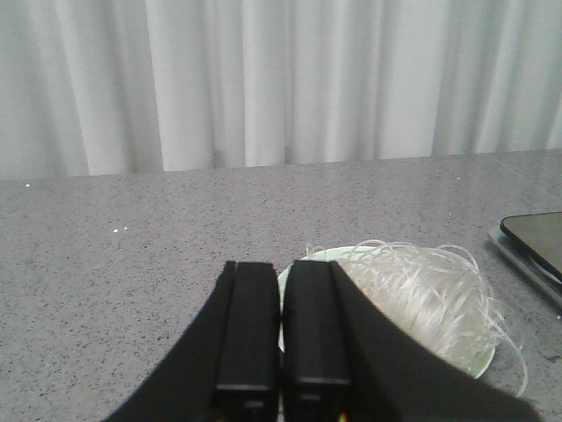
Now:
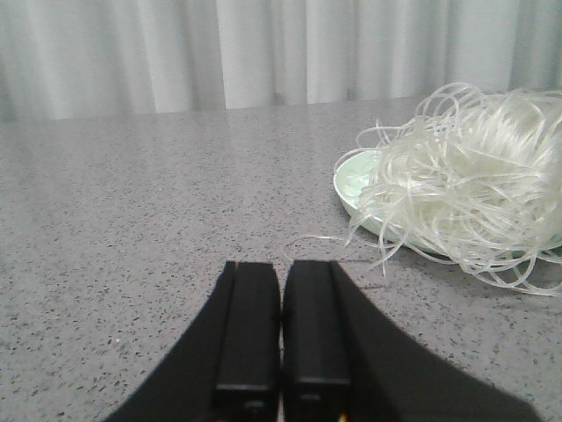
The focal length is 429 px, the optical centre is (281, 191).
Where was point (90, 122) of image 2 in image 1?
[17, 185]
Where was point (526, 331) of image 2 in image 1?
out of view
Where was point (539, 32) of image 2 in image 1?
[458, 103]
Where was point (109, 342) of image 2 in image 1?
out of view
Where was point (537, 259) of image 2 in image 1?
hidden
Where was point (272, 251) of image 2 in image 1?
hidden
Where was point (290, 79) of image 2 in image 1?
[229, 139]
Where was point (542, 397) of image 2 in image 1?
out of view
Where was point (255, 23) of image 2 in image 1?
[194, 88]
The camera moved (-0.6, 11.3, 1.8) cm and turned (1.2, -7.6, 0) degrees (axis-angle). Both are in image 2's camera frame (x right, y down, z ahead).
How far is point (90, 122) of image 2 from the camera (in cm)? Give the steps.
Same point in image 1: (17, 185)
Lens distortion: small
Corrected for the turn = (17, 185) rotated by (-1.2, 7.6, 0) degrees = (90, 194)
Parallax in y = 194 - 122 = 72 px
Pixels from centre = 194 - 191 = 3 px
Depth = (focal length * move down - pixels from centre * move ahead) / parallax = (429 * 11.3 - 3 * 1.8) / 72 = (4847.7 - 5.4) / 72 = 4842.3 / 72 = 67.3 cm
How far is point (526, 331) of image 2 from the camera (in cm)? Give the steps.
Same point in image 1: out of view, so can't triangulate
Depth ≈ 21.6 cm
